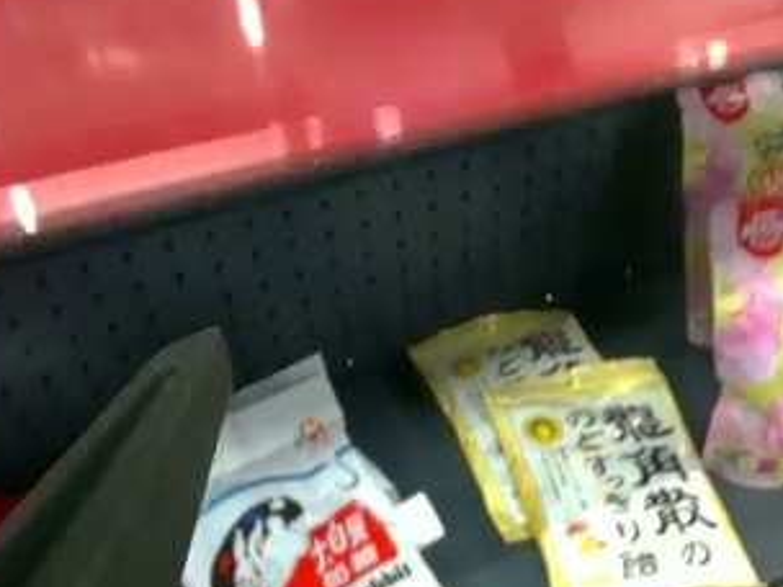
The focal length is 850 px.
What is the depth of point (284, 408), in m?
0.54
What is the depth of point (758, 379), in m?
0.52
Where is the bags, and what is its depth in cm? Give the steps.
Location: (616, 490)
Opposite edges: (529, 517), (702, 464)
Size in pixels = sqrt((702 - 529)^2 + (517 - 464)^2) = 181 px
Real size: about 12.3 cm
Distance from the camera = focal length * real size / size in pixels = 850 * 12.3 / 181 = 57.8 cm
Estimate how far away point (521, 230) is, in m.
0.62
